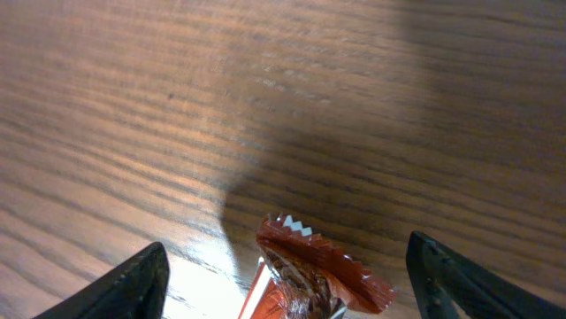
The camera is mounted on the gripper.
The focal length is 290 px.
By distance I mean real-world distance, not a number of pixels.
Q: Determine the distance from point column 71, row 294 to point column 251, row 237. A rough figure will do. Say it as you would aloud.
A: nine centimetres
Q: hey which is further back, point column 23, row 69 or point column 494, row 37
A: point column 23, row 69
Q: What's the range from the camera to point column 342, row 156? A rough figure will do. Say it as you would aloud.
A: twelve centimetres
